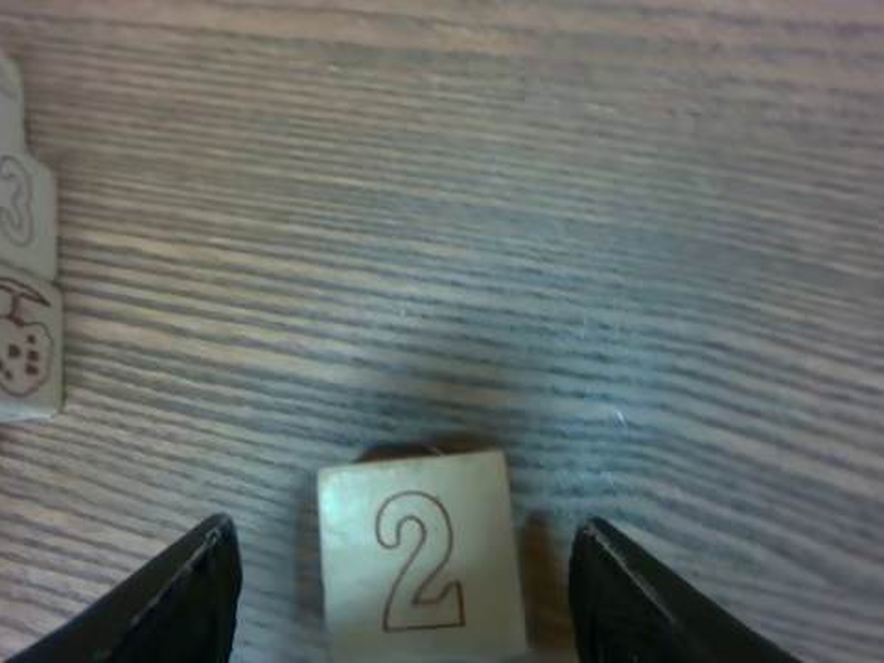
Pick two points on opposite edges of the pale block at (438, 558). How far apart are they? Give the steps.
Physical size ≈ 3.0 cm
Edges: (324, 569), (516, 552)
Size in the image = √((516 − 324)² + (569 − 552)²) = 193 px
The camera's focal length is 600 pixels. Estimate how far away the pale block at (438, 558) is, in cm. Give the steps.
Distance from the camera = focal length × physical size / size in the image = 600 × 3.0 / 193 = 9.3 cm
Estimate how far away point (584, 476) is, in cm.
12.0
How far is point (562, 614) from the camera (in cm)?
11.5
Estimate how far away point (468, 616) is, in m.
0.089
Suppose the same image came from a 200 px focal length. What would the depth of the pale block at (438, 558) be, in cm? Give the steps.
Distance from the camera = focal length × physical size / size in the image = 200 × 3.0 / 193 = 3.1 cm
